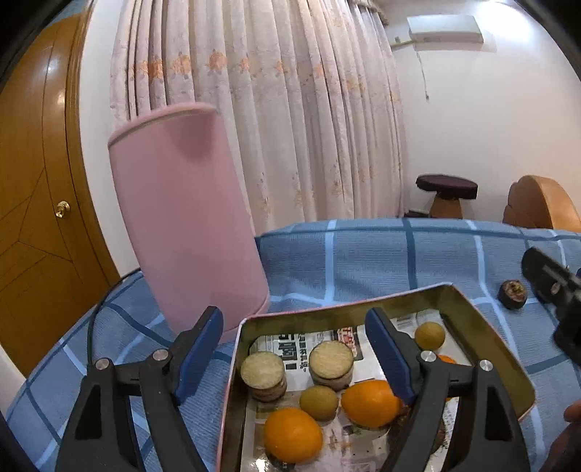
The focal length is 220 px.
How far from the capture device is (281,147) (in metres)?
1.015

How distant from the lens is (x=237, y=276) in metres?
0.209

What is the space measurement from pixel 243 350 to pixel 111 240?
2.750 feet

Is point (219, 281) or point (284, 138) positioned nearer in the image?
point (219, 281)

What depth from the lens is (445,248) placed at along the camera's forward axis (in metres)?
0.234

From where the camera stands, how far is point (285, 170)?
1067 mm

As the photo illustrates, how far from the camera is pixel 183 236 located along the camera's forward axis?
16.7 cm

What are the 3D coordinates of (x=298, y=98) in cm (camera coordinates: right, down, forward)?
(3.2, -80.3, 98.3)

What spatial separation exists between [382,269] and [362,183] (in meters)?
1.445

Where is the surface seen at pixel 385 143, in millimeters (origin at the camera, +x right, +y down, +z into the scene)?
(835, -957, 1723)

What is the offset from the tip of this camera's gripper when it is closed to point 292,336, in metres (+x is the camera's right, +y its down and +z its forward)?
(0.000, 0.044, 0.062)

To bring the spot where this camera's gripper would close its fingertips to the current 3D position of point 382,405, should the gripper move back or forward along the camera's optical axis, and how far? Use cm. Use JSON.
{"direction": "back", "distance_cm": 2.5}

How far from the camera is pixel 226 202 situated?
0.187 m

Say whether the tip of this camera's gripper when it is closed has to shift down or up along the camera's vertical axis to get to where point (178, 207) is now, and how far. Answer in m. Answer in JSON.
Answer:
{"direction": "up", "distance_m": 0.068}

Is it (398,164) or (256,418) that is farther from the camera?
(398,164)

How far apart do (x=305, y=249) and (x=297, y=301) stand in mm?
70

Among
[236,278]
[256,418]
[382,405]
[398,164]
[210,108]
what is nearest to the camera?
[382,405]

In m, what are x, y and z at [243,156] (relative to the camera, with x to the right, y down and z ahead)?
(-0.218, -0.414, 0.910)

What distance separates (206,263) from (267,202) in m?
0.889

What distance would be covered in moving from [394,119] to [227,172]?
2.191m

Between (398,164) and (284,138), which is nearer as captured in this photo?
(284,138)

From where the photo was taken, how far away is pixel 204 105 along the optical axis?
0.150 m

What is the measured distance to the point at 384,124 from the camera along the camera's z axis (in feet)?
5.420

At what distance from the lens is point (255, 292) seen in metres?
0.233

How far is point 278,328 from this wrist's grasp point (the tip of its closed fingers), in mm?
68

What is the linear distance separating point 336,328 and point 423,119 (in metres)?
2.551

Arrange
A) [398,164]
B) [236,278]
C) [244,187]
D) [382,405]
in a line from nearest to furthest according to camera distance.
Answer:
[382,405], [236,278], [244,187], [398,164]
